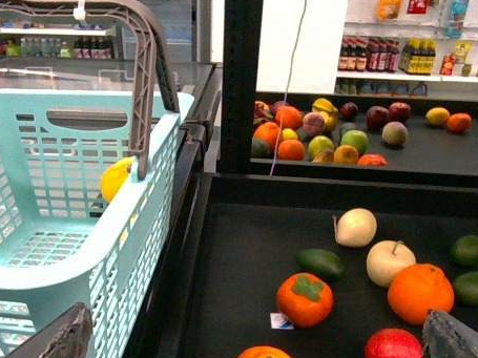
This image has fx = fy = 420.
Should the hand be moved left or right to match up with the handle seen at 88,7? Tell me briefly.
Looks like left.
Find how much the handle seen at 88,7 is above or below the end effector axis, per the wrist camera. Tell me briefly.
A correction of 2.4 inches up.
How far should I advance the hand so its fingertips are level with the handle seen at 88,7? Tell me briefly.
10.3 inches or so.
